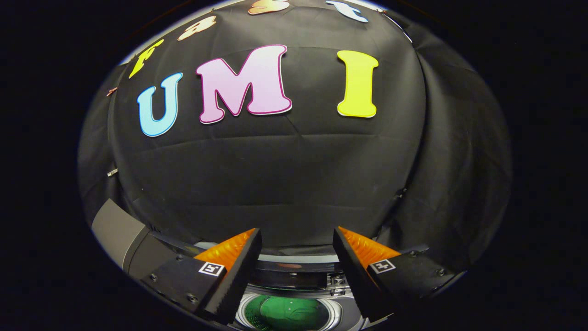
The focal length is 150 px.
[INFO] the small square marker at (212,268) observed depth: 0.061 m.
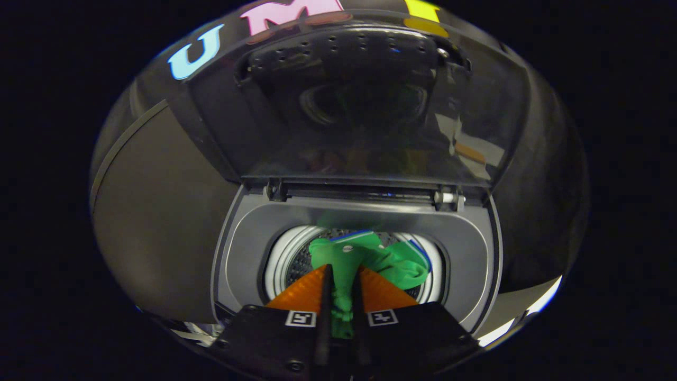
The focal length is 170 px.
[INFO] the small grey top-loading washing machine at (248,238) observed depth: 0.211 m.
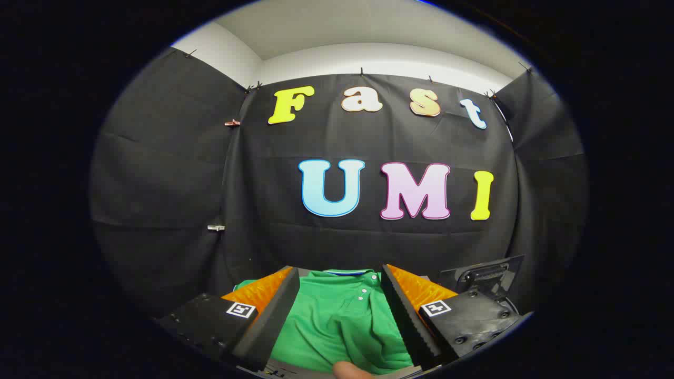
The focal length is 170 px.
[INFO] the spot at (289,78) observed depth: 1.104 m.
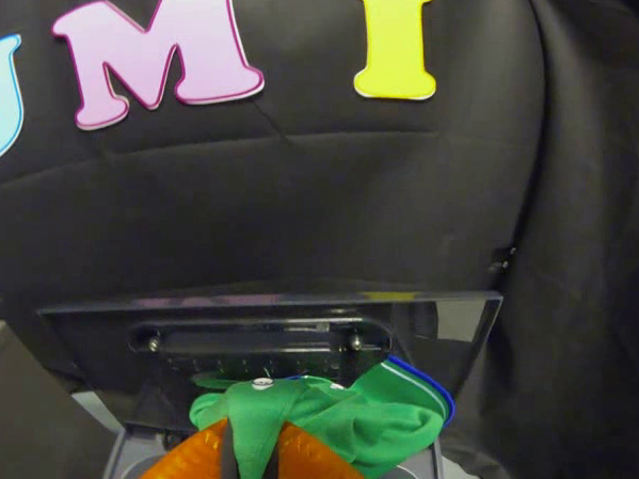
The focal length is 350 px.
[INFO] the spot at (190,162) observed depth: 0.650 m.
